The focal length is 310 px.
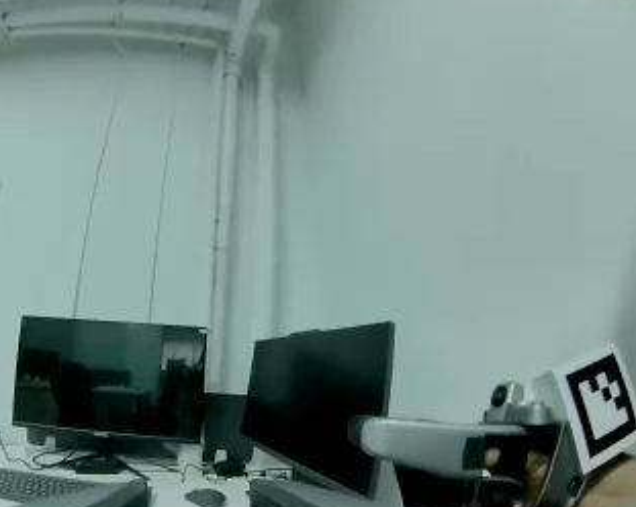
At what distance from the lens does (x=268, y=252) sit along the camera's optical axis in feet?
4.09

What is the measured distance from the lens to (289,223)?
143.5cm

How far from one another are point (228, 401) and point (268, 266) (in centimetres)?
54.8

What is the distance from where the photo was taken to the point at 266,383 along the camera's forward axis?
82.2cm

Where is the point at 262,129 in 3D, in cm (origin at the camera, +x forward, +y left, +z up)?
(150.5, 23.6, 60.1)

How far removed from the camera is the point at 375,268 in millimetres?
1073

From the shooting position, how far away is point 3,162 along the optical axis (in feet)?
3.20

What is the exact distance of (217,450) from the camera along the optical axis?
0.82 meters

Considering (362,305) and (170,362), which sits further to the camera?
(362,305)

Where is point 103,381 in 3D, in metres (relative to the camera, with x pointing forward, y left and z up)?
(0.683, 0.605, -0.355)

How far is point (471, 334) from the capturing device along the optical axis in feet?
2.35

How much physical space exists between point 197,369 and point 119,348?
0.25 m

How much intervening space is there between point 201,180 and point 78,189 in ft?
1.80

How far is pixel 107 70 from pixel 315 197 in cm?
132.7

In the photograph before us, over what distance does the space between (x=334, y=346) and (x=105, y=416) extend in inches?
26.81

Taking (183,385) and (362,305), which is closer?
(183,385)

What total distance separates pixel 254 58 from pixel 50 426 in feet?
6.85

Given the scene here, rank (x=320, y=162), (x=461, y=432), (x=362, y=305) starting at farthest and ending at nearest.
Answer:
(x=320, y=162) → (x=362, y=305) → (x=461, y=432)

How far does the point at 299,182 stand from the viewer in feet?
5.08

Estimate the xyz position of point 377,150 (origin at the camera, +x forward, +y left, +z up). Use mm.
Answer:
(1174, -217, 365)

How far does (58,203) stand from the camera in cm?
102.6

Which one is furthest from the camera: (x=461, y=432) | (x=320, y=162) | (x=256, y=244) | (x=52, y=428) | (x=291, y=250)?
(x=320, y=162)
